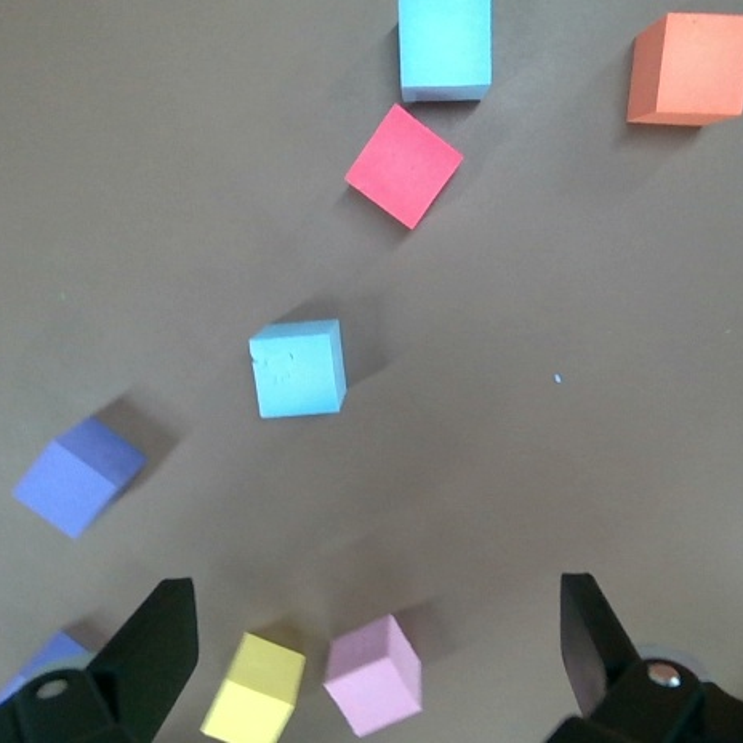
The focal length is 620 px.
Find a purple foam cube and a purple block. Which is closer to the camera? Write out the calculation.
Purple foam cube: pixel (87, 466), depth ≈ 47.5 cm
Purple block: pixel (372, 682), depth ≈ 52.4 cm
Compare the depths: 47.5 < 52.4
Answer: purple foam cube
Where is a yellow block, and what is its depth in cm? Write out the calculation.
Location: (253, 703)
Edges: (224, 681), (291, 712)
Size in the image = √((291 − 224)² + (712 − 681)²) = 74 px
Real size ≈ 6.3 cm
Depth = focal length × real size / size in the image = 620 × 6.3 / 74 = 52.8 cm
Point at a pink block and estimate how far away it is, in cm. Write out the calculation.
Location: (404, 167)
Edges: (376, 204), (430, 130)
Size in the image = √((430 − 376)² + (204 − 130)²) = 92 px
Real size ≈ 6.1 cm
Depth = focal length × real size / size in the image = 620 × 6.1 / 92 = 41.1 cm
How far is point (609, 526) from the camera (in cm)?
55.4
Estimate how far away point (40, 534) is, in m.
0.551
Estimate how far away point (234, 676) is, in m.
0.527
